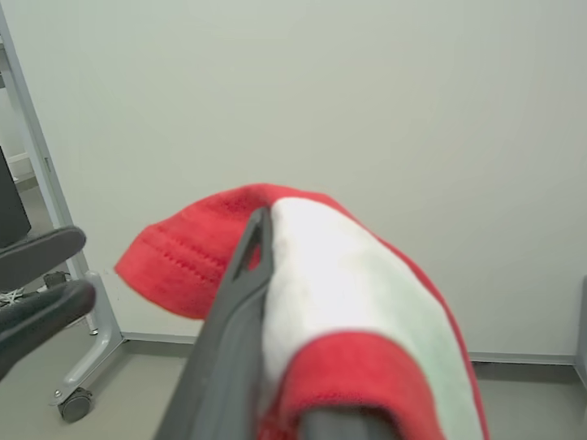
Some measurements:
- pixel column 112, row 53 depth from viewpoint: 665 millimeters
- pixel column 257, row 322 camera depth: 67 millimeters
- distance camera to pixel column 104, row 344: 908 millimeters
